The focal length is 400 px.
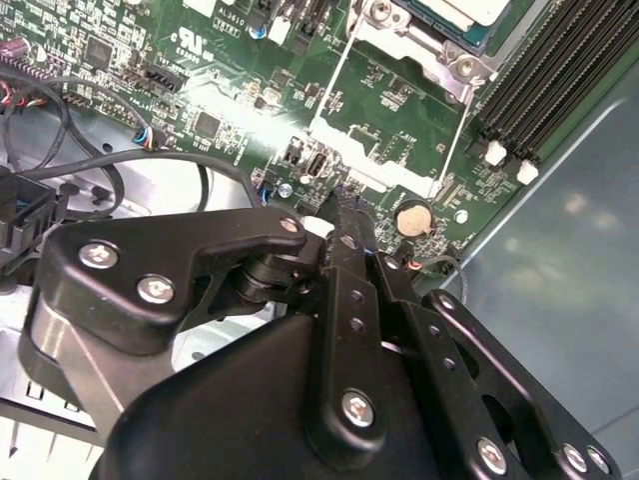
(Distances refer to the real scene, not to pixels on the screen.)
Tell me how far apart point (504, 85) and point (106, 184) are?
8.95 inches

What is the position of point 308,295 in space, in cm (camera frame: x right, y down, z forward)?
(-0.3, 1.5, 10.7)

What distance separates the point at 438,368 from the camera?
81mm

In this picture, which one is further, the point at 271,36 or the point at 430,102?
the point at 430,102

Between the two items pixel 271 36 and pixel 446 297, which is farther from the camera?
pixel 271 36

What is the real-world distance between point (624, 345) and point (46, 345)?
317 millimetres

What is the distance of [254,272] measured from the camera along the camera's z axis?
0.109 m

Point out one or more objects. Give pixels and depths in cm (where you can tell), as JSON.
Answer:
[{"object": "silvery cpu cover", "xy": [399, 35], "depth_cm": 17.0}, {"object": "pale cpu", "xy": [468, 9]}]

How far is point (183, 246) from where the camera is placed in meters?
0.083

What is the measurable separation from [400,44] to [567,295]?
0.594 ft

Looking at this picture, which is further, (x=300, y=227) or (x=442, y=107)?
(x=442, y=107)

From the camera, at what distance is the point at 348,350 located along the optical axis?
0.242 ft

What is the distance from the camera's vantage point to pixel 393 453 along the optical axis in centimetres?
6.5

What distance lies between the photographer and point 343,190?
0.548ft

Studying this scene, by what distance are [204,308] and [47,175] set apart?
0.156m

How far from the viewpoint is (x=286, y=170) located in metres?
0.215

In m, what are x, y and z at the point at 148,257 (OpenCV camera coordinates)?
(-0.032, 0.004, 0.075)

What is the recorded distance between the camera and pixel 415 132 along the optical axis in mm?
201
